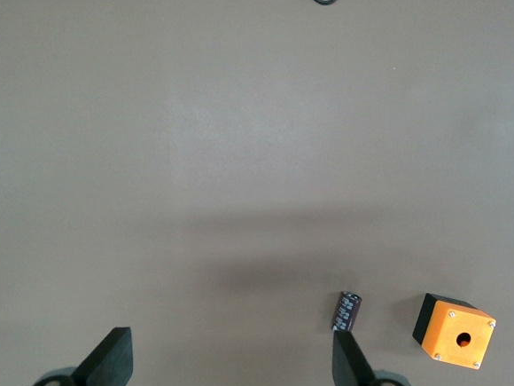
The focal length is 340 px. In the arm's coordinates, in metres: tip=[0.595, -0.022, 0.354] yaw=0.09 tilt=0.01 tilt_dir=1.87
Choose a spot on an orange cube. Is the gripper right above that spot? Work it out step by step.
Orange cube: at (455, 332)
Where the gripper would land: (249, 228)
Gap right in the image ≈ 0.288 m
Gap up in the image ≈ -0.143 m
Image right, in the arm's axes = (cos(yaw), sin(yaw)) = (cos(0.09), sin(0.09)) = (0.996, 0.090)
Image up, in the arm's axes = (-sin(yaw), cos(yaw)) = (-0.090, 0.996)
Move = gap right × image right + gap up × image up = 0.288 × (0.996, 0.090) + (-0.143) × (-0.090, 0.996) = (0.300, -0.117) m
Target = tip + move = (0.595, -0.022) + (0.300, -0.117) = (0.895, -0.139) m
Distance to move = √(0.300² + (-0.117)²) = 0.322 m
Lined up (within 0.02 m)? 0.322 ≥ 0.02, so no
